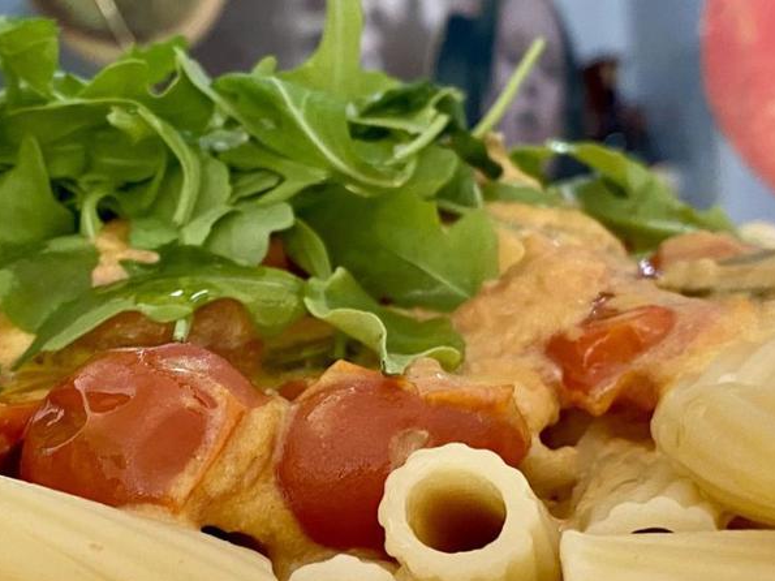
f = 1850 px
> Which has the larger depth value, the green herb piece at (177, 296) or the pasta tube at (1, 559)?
The green herb piece.
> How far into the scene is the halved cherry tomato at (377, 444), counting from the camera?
16.2 centimetres.
